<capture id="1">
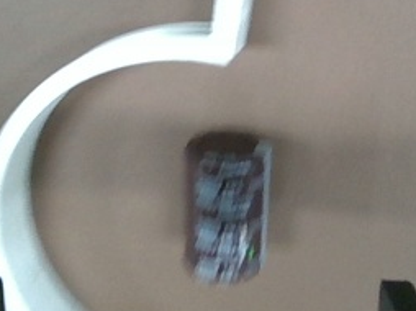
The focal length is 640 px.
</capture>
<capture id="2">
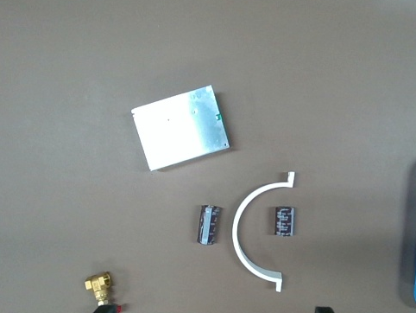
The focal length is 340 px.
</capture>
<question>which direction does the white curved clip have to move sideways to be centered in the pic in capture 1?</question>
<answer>Right</answer>
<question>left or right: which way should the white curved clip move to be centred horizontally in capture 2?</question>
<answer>Left</answer>
